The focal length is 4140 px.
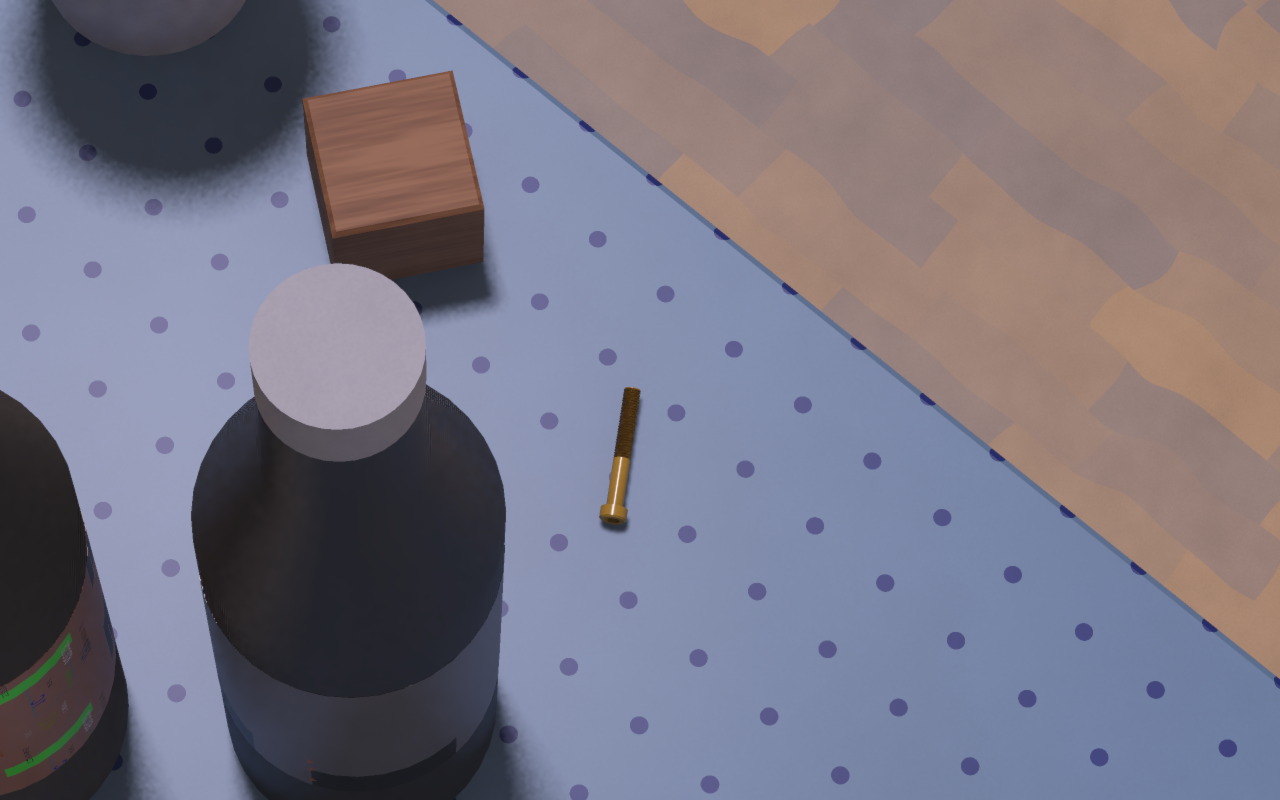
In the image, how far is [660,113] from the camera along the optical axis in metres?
1.841

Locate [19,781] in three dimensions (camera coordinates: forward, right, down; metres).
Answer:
(0.862, -0.129, 0.079)

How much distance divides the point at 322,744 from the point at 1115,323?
1023mm

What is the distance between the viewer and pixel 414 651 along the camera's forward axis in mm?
781

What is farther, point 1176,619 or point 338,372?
point 1176,619

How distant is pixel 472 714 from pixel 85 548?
3.90 inches

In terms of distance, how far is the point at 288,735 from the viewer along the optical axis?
83.9cm

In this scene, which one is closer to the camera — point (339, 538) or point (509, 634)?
point (339, 538)

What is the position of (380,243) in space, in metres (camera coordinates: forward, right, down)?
(0.929, -0.058, -0.035)

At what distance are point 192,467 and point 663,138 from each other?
0.917 m

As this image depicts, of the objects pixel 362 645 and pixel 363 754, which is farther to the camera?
pixel 363 754

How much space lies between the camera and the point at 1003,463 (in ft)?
3.100

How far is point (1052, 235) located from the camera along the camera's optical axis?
72.04 inches

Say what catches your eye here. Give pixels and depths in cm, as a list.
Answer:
- bolt (621, 459): 93.5 cm
- bottle (351, 554): 75.2 cm

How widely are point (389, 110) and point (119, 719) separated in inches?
5.86

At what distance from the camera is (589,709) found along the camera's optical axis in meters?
0.921

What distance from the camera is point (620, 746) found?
0.919 meters

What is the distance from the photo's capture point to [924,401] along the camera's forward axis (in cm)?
94.9
